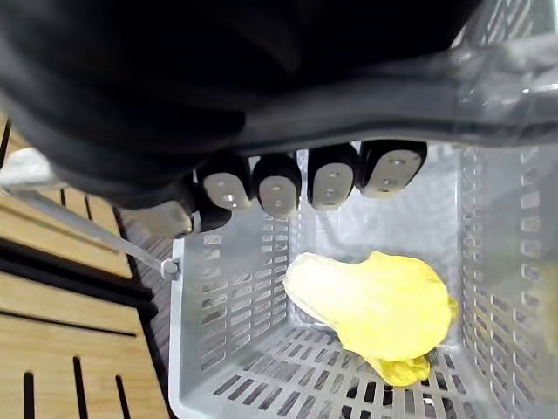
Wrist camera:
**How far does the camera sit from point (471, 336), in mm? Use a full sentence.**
The camera is separated from point (471, 336) by 246 millimeters.

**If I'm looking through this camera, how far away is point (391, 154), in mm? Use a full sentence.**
In camera coordinates, point (391, 154) has a depth of 73 millimeters.

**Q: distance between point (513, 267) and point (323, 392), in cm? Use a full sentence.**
The distance from point (513, 267) to point (323, 392) is 17.4 centimeters.

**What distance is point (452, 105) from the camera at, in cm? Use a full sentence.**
The z-distance from the camera to point (452, 105) is 5.5 centimeters.

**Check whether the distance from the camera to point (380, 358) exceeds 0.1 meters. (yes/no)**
Yes

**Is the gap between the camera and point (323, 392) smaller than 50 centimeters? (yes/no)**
Yes

